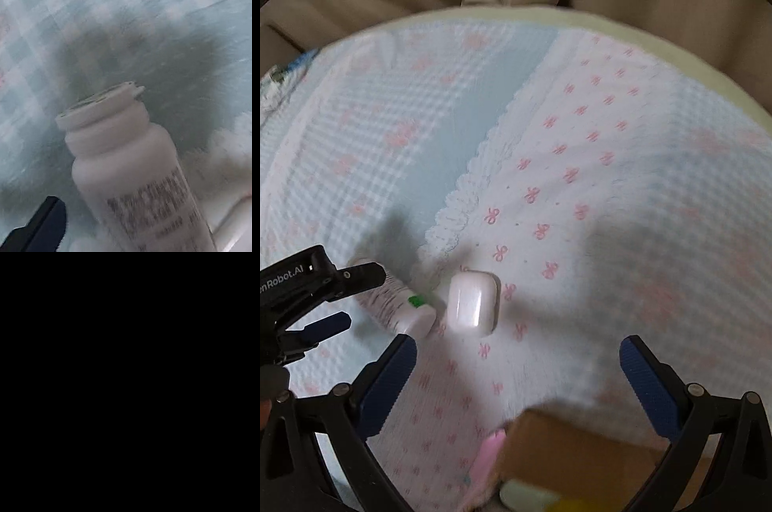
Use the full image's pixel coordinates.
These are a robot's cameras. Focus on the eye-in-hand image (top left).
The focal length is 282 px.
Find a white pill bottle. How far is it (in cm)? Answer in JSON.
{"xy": [134, 177], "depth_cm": 10.5}
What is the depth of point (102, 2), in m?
0.128
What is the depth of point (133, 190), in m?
0.106
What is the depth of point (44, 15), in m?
0.121
